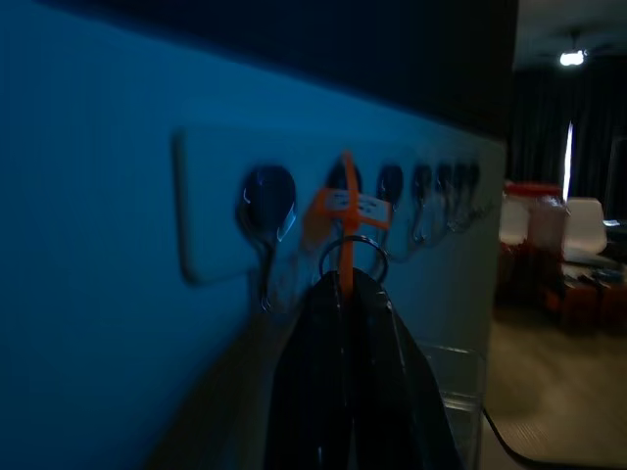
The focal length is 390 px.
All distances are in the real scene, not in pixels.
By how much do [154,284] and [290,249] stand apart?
0.129 feet

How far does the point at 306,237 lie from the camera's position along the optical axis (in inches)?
4.38

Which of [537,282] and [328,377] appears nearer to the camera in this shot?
[328,377]

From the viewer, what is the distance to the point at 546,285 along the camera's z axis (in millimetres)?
799

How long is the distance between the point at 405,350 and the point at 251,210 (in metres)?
0.048

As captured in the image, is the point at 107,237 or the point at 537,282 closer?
the point at 107,237

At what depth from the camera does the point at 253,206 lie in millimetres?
96

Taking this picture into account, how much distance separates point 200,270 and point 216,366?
0.084 feet

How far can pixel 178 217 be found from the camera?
7.9 centimetres

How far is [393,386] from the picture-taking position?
2.61 inches

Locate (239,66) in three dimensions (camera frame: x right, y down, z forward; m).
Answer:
(-0.017, -0.038, 0.088)

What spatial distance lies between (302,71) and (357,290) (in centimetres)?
6.2

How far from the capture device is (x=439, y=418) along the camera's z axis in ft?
0.208

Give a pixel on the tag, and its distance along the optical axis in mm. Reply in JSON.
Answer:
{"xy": [344, 204], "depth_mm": 119}

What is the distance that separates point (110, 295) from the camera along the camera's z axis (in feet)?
0.234

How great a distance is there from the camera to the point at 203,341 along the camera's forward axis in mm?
91

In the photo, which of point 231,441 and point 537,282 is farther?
point 537,282

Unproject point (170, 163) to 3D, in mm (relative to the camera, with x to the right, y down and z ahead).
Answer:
(-28, -14, 76)

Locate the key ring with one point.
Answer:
(353, 257)
